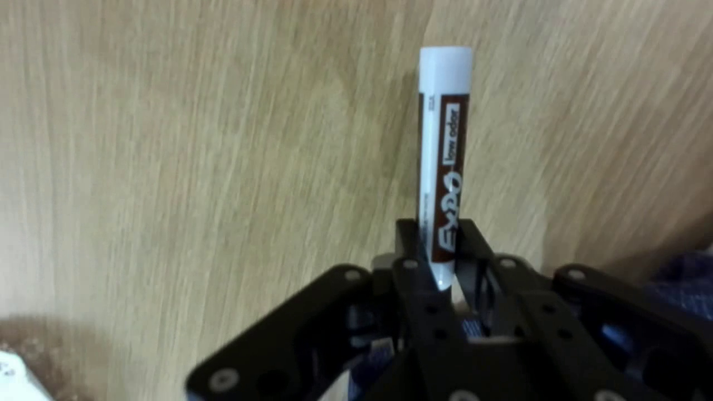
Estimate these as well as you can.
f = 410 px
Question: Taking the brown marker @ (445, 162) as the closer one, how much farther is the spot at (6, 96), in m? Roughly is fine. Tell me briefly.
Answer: Close to 0.04 m.

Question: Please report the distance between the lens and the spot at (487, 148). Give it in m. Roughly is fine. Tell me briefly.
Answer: 0.18 m.

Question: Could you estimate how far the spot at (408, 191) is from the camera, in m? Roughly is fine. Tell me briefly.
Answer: Depth: 0.18 m.

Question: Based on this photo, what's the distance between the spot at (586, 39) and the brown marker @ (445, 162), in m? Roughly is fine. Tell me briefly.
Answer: roughly 0.08 m

